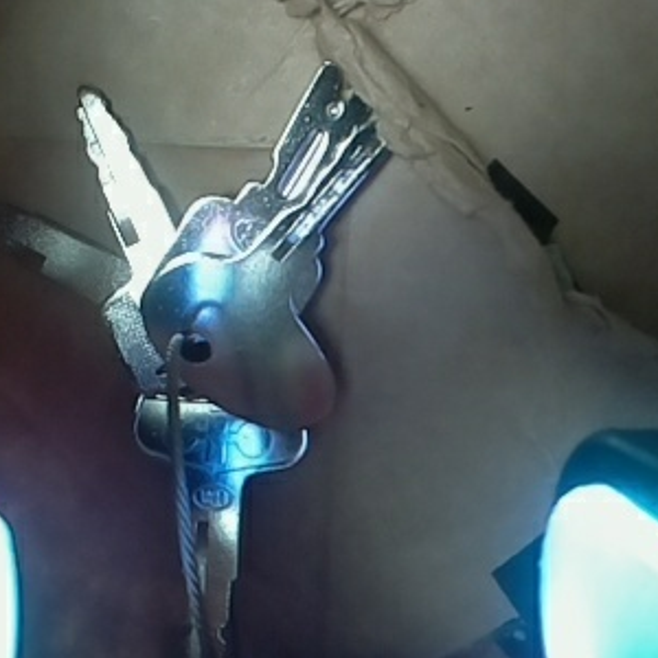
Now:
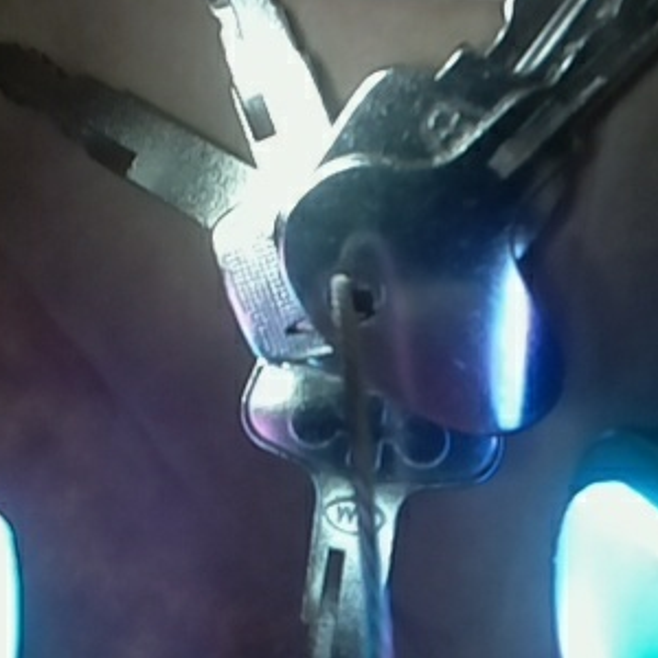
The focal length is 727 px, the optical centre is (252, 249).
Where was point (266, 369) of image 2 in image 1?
[145, 402]
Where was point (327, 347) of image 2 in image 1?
[183, 382]
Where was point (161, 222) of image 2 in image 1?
[66, 304]
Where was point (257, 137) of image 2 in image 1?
[127, 243]
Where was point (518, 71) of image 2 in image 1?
[285, 195]
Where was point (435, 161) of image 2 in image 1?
[239, 255]
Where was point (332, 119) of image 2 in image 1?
[174, 230]
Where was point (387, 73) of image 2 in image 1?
[205, 200]
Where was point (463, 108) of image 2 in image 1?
[254, 220]
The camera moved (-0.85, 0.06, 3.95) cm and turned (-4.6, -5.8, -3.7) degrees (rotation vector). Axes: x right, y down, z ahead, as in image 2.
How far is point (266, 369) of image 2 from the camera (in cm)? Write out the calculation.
Same point in image 1: (145, 402)
Lens distortion: small
Without the rotation = (145, 402) rotated by (4.6, 5.8, 3.7) degrees = (213, 336)
Parallax in x = 213 − 266 = -53 px
Pixels from centre = 213 − 252 = -39 px
Depth = (focal length × move right − pixels from centre × move ahead) / parallax = (727 × (-0.85) − (-39) × 3.95) / (-53) = (-617.95 − (-154.05)) / (-53) = -463.9 / (-53) = 8.8 cm
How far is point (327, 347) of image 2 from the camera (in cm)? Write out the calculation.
Same point in image 1: (183, 382)
Lens distortion: small
Without the rotation = (183, 382) rotated by (4.6, 5.8, 3.7) degrees = (251, 320)
Parallax in x = 251 − 327 = -76 px
Pixels from centre = 251 − 252 = -1 px
Depth = (focal length × move right − pixels from centre × move ahead) / parallax = (727 × (-0.85) − (-1) × 3.95) / (-76) = (-617.95 − (-3.95)) / (-76) = -614 / (-76) = 8.1 cm
